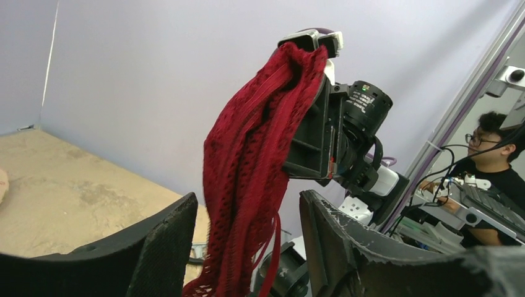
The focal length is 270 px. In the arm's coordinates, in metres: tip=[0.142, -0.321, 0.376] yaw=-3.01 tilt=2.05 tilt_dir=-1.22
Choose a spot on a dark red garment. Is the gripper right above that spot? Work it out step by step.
Dark red garment: pixel (248, 140)
Where the gripper would land: (252, 195)
Gap right in the image ≈ -0.014 m
Gap up in the image ≈ -0.017 m (measured in the arm's xy plane; from this camera angle, the point appears above the landing spot)
Image right, in the arm's axes = (cos(yaw), sin(yaw)) = (cos(-3.01), sin(-3.01)) = (-0.991, -0.131)
Image up, in the arm's axes = (-sin(yaw), cos(yaw)) = (0.131, -0.991)
Move = gap right × image right + gap up × image up = -0.014 × (-0.991, -0.131) + (-0.017) × (0.131, -0.991) = (0.012, 0.019) m
Goal = tip + move = (0.142, -0.321) + (0.012, 0.019) = (0.154, -0.302) m
Length of the move = √(0.012² + 0.019²) = 0.022 m
Lined up (within 0.02 m)? 0.022 ≥ 0.02, so no
